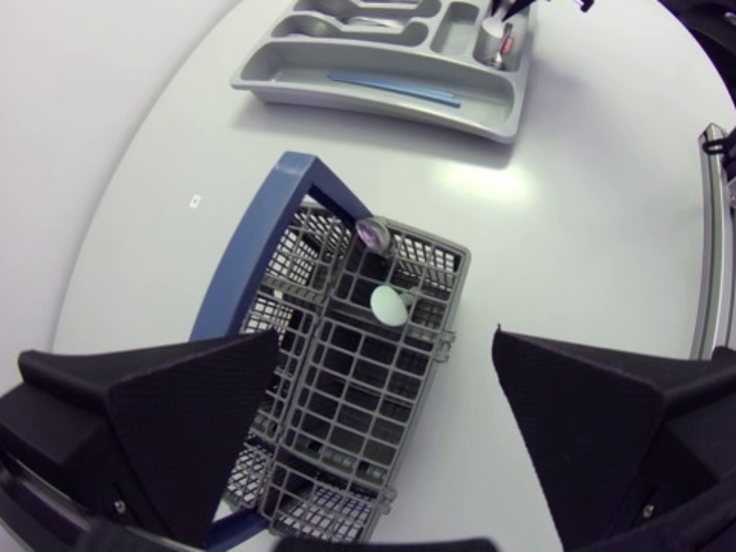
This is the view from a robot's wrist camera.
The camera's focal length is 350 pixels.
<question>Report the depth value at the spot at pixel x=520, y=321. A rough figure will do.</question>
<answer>Approx. 292 mm</answer>
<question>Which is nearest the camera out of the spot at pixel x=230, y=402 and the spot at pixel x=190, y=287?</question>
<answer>The spot at pixel x=230, y=402</answer>
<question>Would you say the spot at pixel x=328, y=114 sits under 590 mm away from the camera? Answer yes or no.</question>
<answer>Yes</answer>
